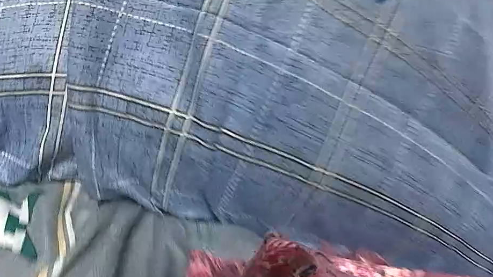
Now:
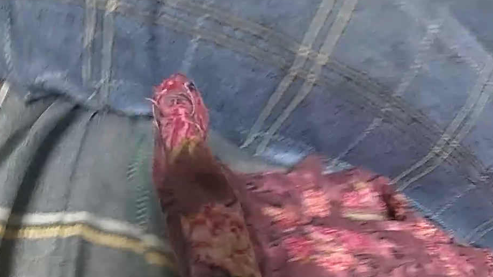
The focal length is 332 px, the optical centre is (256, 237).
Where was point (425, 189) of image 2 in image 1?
[411, 257]
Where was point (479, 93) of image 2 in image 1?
[445, 178]
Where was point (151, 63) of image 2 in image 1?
[207, 179]
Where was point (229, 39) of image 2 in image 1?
[266, 161]
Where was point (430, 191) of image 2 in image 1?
[415, 259]
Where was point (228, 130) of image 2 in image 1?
[262, 228]
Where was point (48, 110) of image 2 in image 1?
[120, 211]
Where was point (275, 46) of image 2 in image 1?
[297, 164]
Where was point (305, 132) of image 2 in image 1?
[315, 225]
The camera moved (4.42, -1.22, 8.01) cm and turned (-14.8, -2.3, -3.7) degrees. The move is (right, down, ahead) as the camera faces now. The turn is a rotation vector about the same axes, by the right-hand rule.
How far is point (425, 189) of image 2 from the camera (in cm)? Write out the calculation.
Same point in image 1: (411, 257)
Lens distortion: too large to triangulate
Depth by eye ≈ 29.7 cm
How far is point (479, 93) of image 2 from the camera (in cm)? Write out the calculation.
Same point in image 1: (445, 178)
Lens distortion: too large to triangulate
Depth by eye ≈ 21.5 cm
